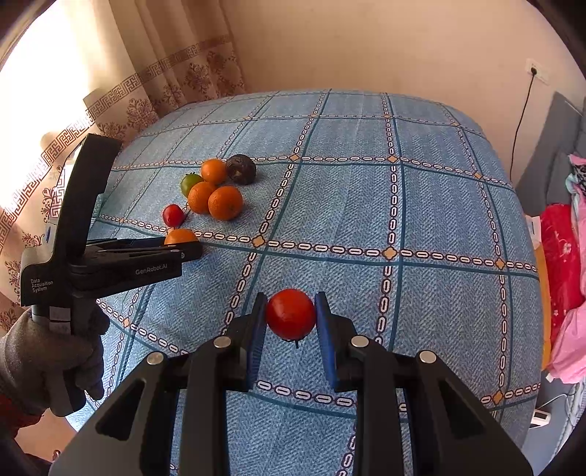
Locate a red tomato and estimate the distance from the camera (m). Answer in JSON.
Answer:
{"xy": [290, 314], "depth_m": 0.106}

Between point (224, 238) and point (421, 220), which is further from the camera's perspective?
point (224, 238)

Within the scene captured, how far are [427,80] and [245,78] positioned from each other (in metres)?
0.903

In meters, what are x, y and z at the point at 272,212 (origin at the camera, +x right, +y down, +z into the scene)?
(-0.020, -0.031, 0.239)

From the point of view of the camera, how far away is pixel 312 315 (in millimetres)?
110

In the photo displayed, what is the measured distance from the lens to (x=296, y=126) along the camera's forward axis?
0.329 metres

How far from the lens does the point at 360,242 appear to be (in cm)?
20.2

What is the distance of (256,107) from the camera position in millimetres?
408

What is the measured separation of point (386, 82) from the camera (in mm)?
782

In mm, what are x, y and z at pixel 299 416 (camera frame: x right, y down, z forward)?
(6, 131, 132)

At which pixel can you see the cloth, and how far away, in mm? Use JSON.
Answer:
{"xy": [421, 205], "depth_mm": 207}

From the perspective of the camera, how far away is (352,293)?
0.582ft

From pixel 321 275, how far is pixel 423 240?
0.337 feet

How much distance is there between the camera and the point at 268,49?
778mm

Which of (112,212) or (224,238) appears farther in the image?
(112,212)

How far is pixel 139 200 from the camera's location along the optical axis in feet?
1.002

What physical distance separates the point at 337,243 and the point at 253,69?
1.127 metres

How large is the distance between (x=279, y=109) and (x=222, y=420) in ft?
1.489

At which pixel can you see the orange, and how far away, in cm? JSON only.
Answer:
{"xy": [180, 235], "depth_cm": 21.3}

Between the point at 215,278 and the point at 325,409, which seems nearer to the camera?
the point at 325,409
